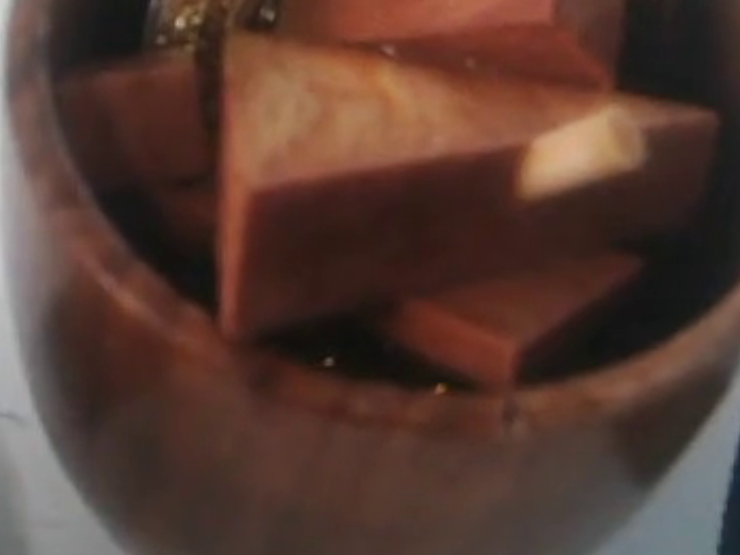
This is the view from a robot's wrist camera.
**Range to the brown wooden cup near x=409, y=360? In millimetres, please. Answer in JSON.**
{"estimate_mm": 76}

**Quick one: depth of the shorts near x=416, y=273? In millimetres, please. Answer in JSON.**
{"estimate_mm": null}

